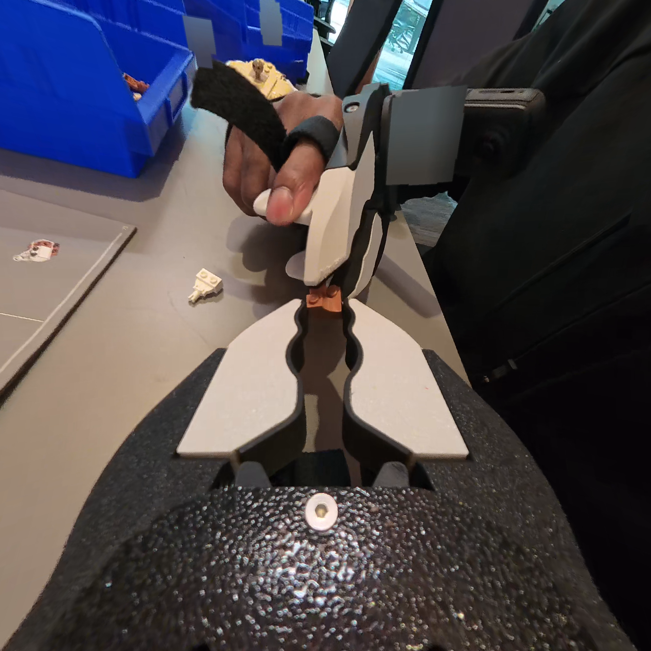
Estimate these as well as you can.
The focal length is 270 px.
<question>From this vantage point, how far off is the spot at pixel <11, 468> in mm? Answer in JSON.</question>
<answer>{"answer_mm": 118}</answer>
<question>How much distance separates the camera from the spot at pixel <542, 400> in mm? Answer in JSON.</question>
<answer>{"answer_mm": 186}</answer>
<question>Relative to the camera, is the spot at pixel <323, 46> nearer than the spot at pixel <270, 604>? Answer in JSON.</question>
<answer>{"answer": false}</answer>
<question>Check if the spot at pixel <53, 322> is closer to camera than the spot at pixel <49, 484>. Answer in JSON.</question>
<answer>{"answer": false}</answer>
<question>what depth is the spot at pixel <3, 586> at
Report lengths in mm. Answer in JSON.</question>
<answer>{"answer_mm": 100}</answer>
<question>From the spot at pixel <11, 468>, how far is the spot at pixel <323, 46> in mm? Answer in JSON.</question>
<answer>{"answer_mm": 2019}</answer>
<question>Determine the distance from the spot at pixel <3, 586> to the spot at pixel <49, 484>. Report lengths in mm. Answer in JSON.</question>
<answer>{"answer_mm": 33}</answer>
